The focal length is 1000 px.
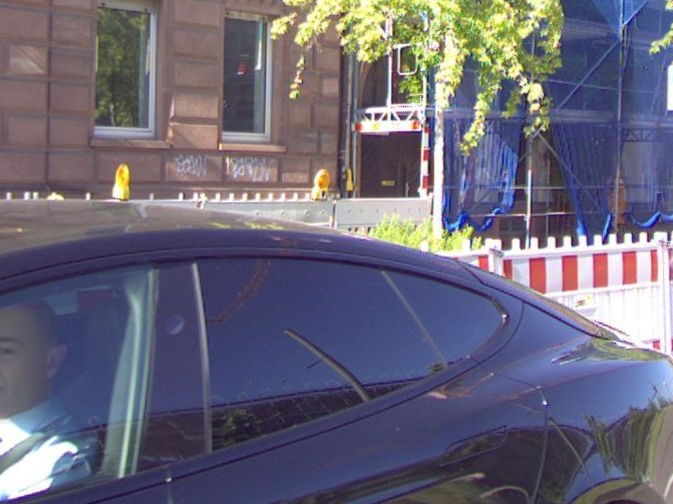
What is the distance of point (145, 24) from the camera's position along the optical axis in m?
13.9

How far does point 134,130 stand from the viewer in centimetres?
1356

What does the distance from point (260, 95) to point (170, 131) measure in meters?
2.18

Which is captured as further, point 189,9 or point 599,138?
point 599,138

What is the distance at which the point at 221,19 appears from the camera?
16.5 m

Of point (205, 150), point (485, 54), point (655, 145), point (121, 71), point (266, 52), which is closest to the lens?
point (485, 54)

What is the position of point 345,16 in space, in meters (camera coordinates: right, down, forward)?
(0.09, -2.81, 12.21)

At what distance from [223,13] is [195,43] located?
70 centimetres

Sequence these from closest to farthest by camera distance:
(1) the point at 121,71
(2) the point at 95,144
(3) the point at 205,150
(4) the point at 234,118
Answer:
(2) the point at 95,144 → (3) the point at 205,150 → (4) the point at 234,118 → (1) the point at 121,71

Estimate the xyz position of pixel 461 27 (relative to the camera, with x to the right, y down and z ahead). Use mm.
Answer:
(1434, -2518, 11593)

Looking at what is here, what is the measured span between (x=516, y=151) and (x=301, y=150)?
11.6 ft

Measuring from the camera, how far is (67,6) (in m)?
12.4

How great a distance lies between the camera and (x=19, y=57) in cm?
1194

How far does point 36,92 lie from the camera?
12129 millimetres

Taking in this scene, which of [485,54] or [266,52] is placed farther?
[266,52]

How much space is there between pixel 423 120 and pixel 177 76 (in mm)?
3687

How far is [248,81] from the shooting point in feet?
57.3

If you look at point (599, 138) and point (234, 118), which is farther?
point (599, 138)

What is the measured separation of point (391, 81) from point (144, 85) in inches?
149

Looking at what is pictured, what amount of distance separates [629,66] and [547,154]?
227 cm

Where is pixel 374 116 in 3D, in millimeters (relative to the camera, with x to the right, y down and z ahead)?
(610, -2183, 16574)

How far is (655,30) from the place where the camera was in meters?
18.9

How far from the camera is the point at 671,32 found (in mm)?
18266
